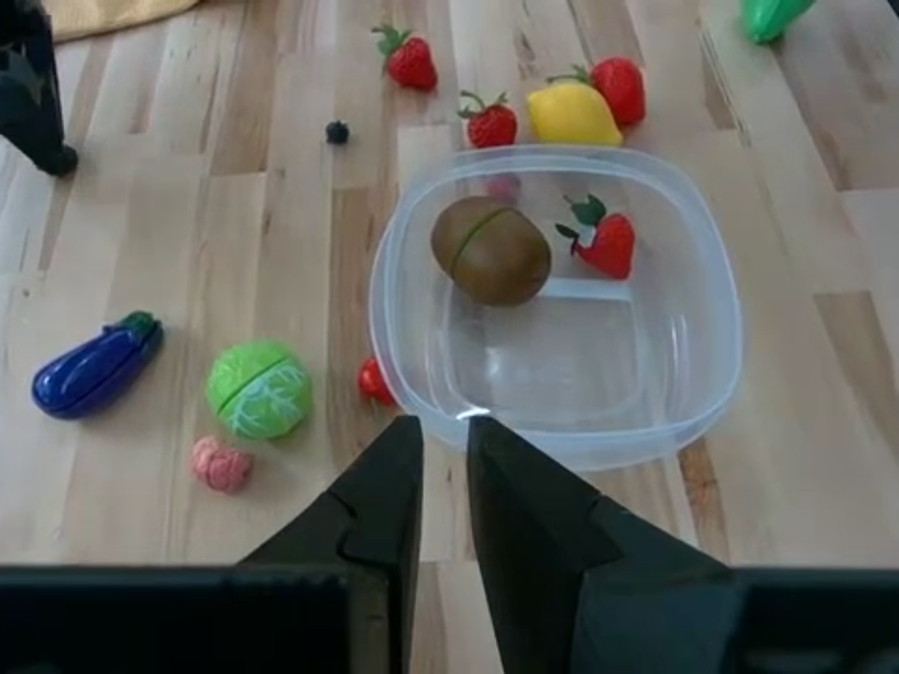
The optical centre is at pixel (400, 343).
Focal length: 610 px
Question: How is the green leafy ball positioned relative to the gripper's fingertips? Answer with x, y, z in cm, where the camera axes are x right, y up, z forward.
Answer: [-7.8, -0.1, 18.2]

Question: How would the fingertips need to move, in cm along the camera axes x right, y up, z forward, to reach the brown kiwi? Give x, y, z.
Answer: [3.8, 6.5, 20.4]

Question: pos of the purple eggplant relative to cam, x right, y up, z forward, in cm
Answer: [-16.1, -1.7, 31.3]

